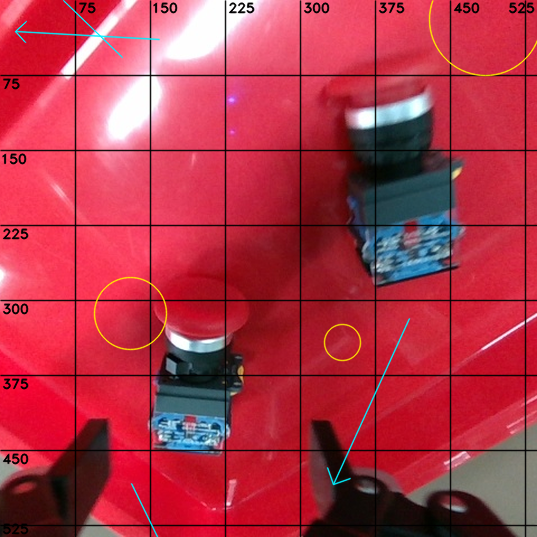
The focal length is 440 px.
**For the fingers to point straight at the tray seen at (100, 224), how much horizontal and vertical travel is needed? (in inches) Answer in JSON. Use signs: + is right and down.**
{"right_in": -2, "down_in": -3}

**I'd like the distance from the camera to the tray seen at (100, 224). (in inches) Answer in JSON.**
{"estimate_in": 7}

